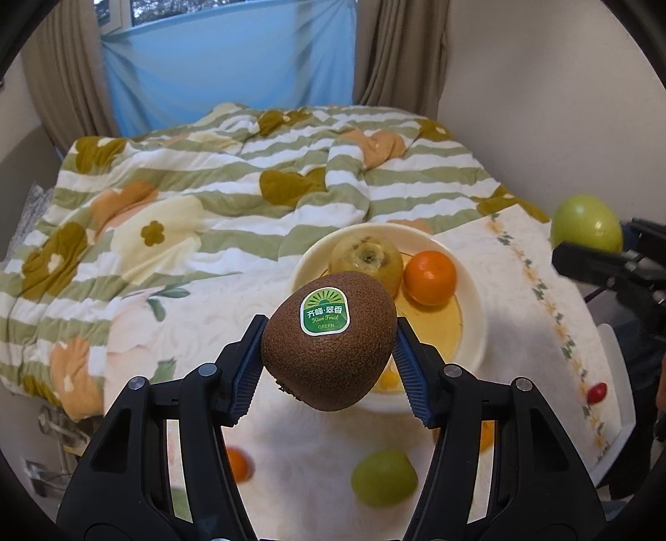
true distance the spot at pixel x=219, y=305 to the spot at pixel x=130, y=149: 0.752 m
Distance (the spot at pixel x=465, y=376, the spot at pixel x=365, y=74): 1.390 m
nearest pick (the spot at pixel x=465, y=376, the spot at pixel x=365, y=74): the spot at pixel x=465, y=376
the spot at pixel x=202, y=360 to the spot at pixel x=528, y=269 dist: 0.435 m
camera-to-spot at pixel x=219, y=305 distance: 0.255 m
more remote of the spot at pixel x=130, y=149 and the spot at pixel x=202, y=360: the spot at pixel x=130, y=149
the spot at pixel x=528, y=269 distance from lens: 0.297 m
